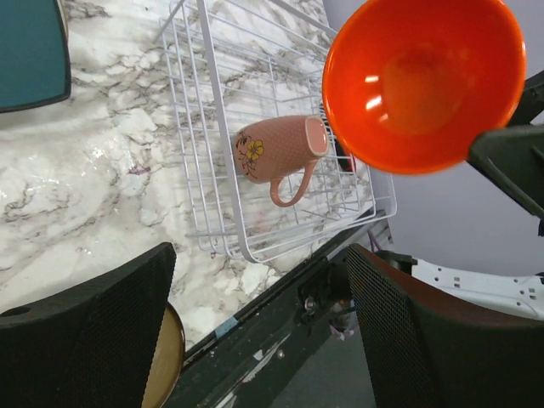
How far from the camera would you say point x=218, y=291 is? Depth: 419 mm.
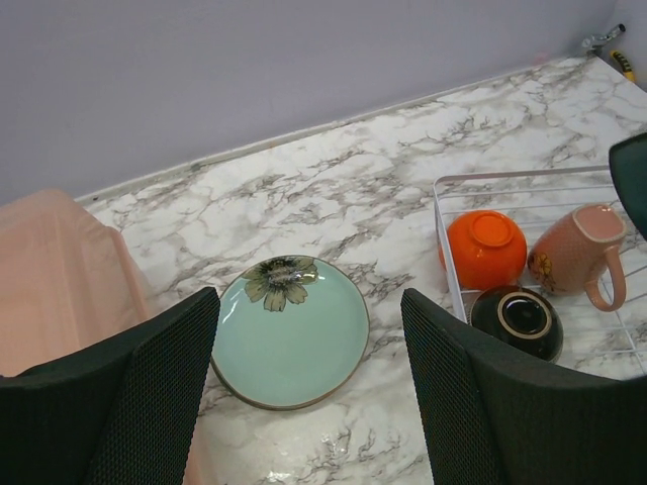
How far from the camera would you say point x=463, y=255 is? Depth: 488 mm.
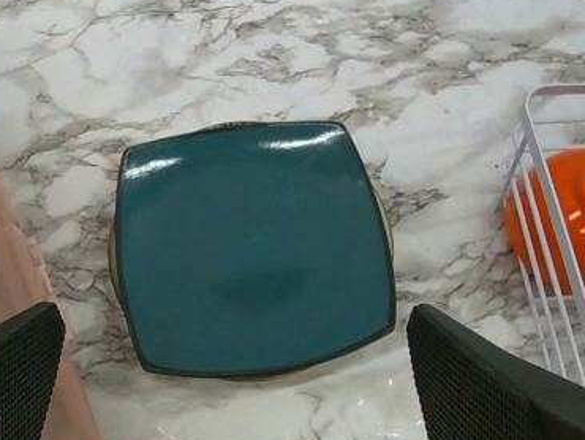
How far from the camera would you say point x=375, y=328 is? Depth: 407 mm.
